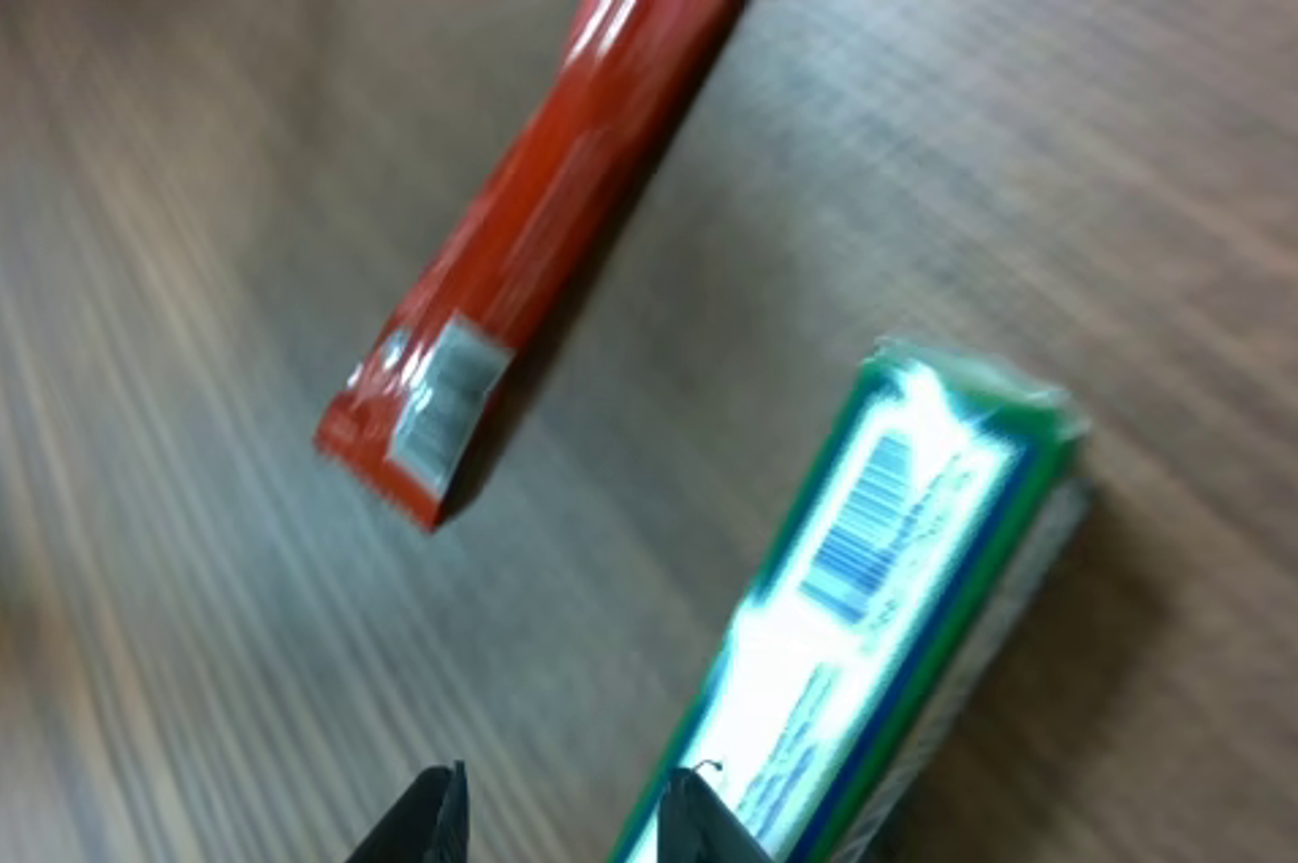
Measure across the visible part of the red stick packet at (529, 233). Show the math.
True span ≈ 2.5 cm
Edges: (474, 201), (579, 262)
Span in pixels = √((579 - 474)² + (262 - 201)²) = 121 px
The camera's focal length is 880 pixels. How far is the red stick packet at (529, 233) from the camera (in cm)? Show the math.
Depth = focal length × true span / span in pixels = 880 × 2.5 / 121 = 18.2 cm
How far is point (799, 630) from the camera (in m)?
0.102
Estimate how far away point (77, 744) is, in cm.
25.4
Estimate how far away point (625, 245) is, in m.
0.168
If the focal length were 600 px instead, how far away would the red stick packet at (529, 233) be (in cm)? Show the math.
Depth = focal length × true span / span in pixels = 600 × 2.5 / 121 = 12.4 cm
